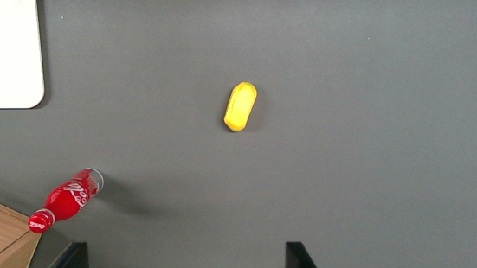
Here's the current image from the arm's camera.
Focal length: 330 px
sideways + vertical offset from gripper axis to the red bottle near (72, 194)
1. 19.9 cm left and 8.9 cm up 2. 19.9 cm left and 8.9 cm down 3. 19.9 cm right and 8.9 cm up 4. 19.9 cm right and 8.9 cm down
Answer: 2
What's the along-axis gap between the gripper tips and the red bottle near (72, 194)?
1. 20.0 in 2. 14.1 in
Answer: 2
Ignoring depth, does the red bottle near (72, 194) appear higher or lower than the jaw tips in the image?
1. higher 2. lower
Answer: 1
